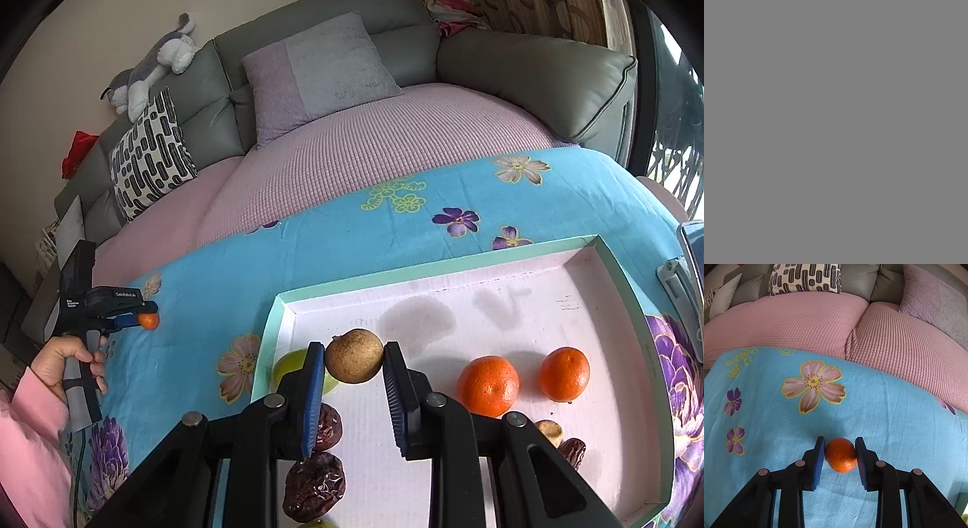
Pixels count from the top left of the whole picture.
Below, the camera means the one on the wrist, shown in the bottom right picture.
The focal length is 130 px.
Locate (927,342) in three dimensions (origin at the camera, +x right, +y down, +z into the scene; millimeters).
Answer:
(256, -160, 261)

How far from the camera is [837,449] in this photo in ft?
0.345

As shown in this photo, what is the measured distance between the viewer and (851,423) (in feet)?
0.475

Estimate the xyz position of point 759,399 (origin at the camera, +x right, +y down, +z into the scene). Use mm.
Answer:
(-107, 2, 152)

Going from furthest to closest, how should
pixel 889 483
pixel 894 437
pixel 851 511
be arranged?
pixel 894 437
pixel 851 511
pixel 889 483

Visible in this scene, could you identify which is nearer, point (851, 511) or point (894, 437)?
point (851, 511)

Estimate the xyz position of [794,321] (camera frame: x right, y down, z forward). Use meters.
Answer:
(-0.110, -0.197, 0.271)

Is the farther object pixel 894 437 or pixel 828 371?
pixel 828 371

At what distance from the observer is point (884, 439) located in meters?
0.137

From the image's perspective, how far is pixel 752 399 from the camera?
151mm

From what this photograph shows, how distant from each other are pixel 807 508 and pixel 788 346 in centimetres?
29.2

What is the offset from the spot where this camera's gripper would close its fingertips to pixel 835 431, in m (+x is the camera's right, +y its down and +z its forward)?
(-0.003, -0.005, 0.013)

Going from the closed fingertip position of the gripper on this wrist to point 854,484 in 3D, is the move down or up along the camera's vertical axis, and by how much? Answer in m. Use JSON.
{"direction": "down", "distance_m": 0.051}

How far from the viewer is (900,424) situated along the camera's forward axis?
5.78 inches

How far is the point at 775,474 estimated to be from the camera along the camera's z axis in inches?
2.58

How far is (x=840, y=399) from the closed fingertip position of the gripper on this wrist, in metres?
0.053

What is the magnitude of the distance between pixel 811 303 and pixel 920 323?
15.37 inches

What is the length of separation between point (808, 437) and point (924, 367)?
26.2cm

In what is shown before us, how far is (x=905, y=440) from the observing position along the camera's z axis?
136mm

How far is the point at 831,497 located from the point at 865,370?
0.177m

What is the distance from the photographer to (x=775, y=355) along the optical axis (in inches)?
7.54

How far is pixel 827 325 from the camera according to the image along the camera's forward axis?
0.276 metres

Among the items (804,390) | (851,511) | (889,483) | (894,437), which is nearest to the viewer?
(889,483)

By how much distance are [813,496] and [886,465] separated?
93 millimetres

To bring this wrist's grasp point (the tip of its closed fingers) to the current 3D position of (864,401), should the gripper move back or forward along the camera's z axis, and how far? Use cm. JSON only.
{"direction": "forward", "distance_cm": 3.2}

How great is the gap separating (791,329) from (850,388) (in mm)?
219

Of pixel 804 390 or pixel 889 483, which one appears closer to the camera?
pixel 889 483
